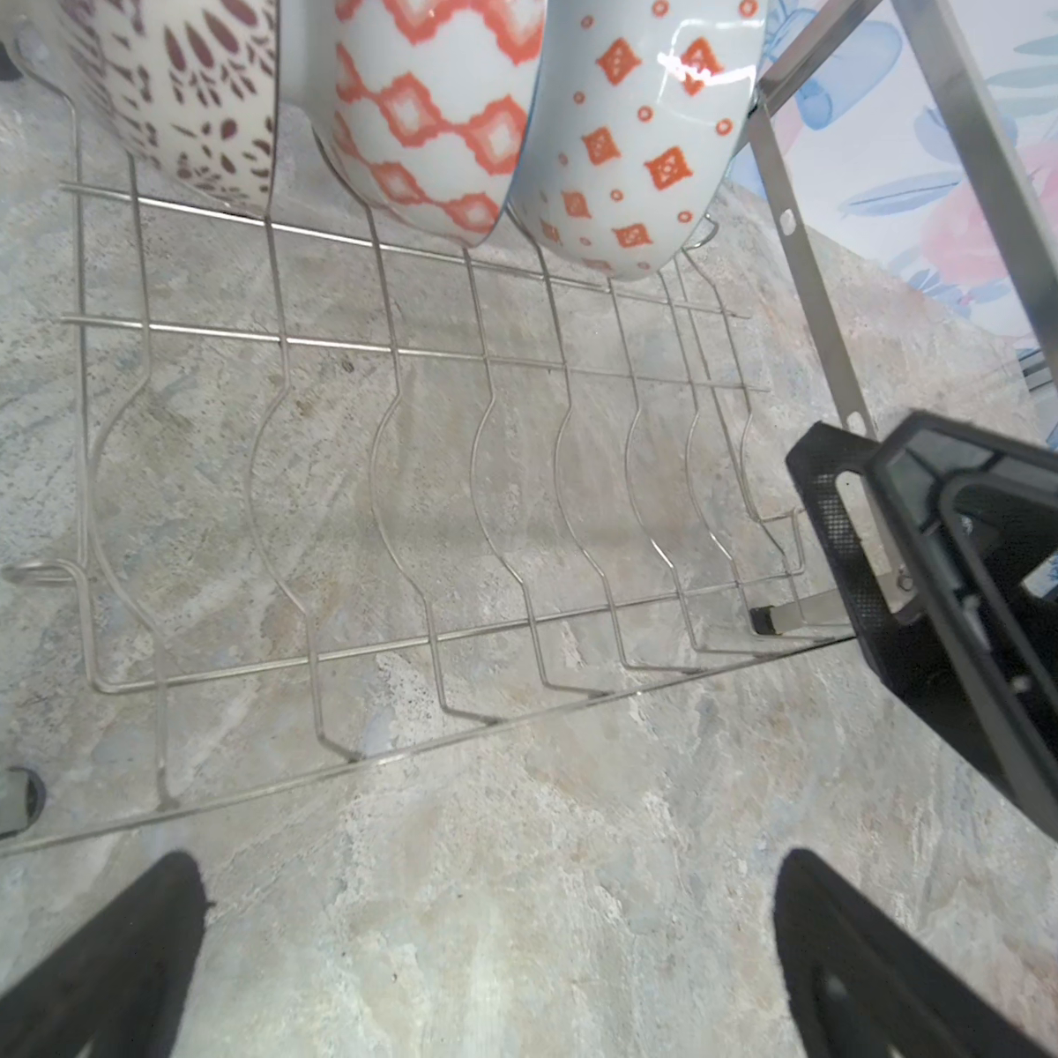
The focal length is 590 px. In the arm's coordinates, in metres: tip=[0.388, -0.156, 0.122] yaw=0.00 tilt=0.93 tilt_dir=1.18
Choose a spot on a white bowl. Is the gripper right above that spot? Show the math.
White bowl: at (641, 104)
Where the gripper would land: (323, 841)
Gap right in the picture ≈ 0.041 m
Gap up in the picture ≈ 0.176 m
Picture right, in the arm's axes = (cos(yaw), sin(yaw)) = (cos(0.00), sin(0.00)) = (1.000, 0.000)
Picture up, in the arm's axes = (-sin(yaw), cos(yaw)) = (0.000, 1.000)
Move = gap right × picture right + gap up × picture up = 0.041 × (1.000, 0.000) + 0.176 × (0.000, 1.000) = (0.041, 0.176) m
New position = tip + move = (0.388, -0.156) + (0.041, 0.176) = (0.429, 0.020) m
Distance to move = √(0.041² + 0.176²) = 0.181 m
Lined up (within 0.02 m)? 0.181 ≥ 0.02, so no
